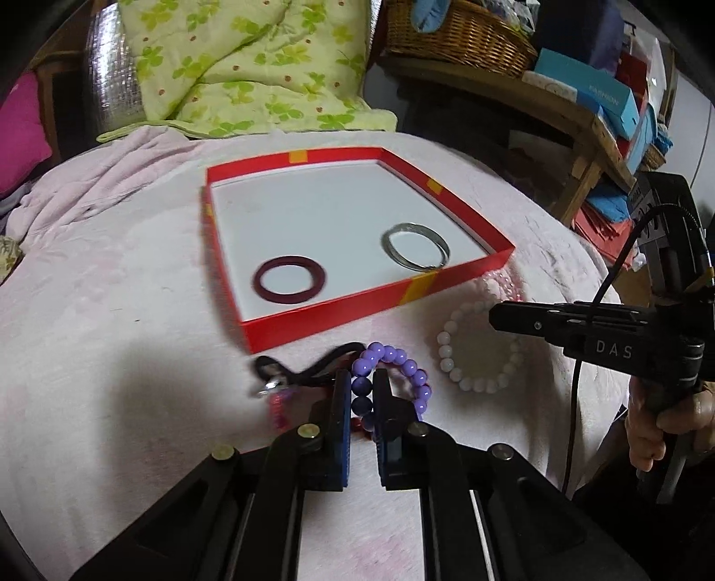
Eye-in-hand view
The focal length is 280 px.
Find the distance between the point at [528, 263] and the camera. 29.3 centimetres
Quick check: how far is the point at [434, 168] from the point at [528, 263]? 26.8 centimetres
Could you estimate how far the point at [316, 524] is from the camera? 11.0 centimetres
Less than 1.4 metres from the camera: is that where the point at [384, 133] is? yes
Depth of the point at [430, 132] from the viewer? 100.8 centimetres
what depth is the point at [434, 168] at 45.2 centimetres
